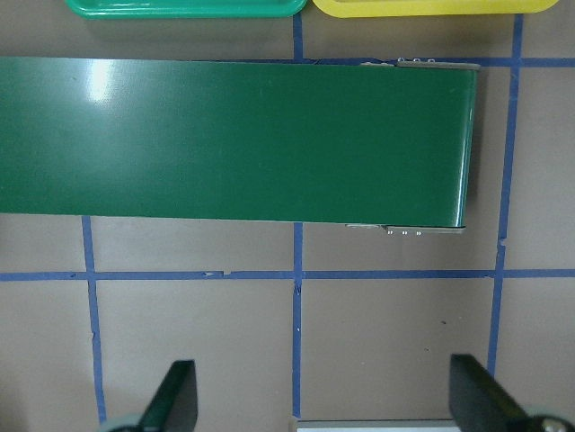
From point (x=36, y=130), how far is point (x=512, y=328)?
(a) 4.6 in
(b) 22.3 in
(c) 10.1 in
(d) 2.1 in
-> (b) 22.3 in
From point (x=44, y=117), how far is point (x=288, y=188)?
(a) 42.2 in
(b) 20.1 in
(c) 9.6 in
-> (c) 9.6 in
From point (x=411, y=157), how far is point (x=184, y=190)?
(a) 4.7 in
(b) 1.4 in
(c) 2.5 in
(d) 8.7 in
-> (d) 8.7 in
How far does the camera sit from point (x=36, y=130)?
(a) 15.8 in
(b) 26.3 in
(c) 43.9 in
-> (a) 15.8 in
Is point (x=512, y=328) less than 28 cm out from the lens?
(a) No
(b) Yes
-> (a) No
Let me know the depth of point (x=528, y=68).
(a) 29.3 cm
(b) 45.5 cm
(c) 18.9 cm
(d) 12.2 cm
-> (b) 45.5 cm
